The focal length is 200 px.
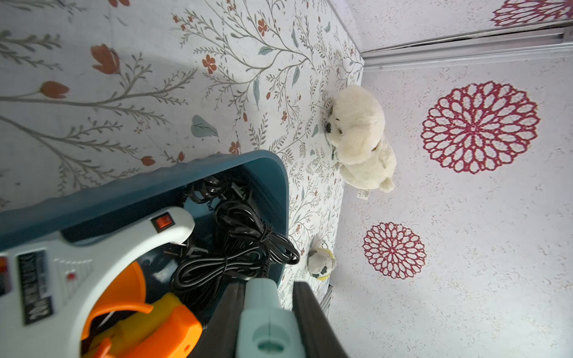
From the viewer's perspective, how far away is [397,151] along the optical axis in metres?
0.64

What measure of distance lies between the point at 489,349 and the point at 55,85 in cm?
92.6

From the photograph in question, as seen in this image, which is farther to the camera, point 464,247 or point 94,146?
point 464,247

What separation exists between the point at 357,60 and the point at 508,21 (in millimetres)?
277

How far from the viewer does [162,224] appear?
0.439ft

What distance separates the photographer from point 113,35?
118 millimetres

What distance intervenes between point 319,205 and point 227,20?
34.9cm

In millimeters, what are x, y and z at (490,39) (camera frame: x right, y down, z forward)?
(450, -289, 484)

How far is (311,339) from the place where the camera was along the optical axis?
62mm

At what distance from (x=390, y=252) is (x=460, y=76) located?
487 mm

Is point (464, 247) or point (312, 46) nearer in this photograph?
point (312, 46)

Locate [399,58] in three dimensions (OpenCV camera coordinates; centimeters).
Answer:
(30.7, -30.9, 58.1)

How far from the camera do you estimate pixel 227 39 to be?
0.18m

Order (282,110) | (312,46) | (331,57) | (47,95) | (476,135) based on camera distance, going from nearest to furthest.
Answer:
(47,95) < (282,110) < (312,46) < (331,57) < (476,135)

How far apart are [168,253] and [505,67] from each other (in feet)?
2.44

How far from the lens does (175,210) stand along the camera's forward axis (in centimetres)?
14.7

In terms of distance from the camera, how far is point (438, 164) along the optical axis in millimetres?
586

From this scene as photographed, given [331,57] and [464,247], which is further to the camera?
[464,247]

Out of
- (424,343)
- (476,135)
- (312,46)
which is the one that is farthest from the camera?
(424,343)

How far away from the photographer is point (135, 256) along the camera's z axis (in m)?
0.12

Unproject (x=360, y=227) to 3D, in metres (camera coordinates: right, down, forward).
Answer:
(0.248, 0.155, 0.715)

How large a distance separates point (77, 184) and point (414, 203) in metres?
0.72

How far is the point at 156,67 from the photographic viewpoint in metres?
0.14
